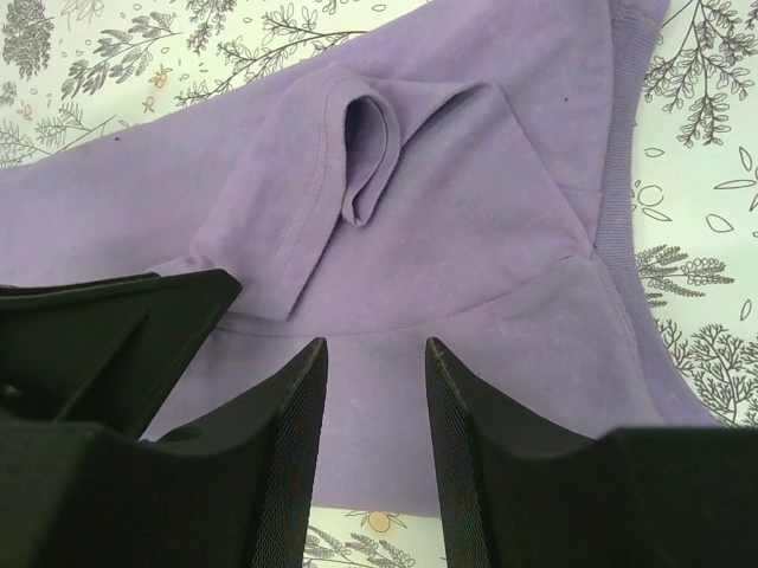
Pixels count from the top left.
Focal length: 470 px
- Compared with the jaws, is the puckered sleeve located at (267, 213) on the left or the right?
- left
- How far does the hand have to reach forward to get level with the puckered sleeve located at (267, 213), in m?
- 0.079 metres
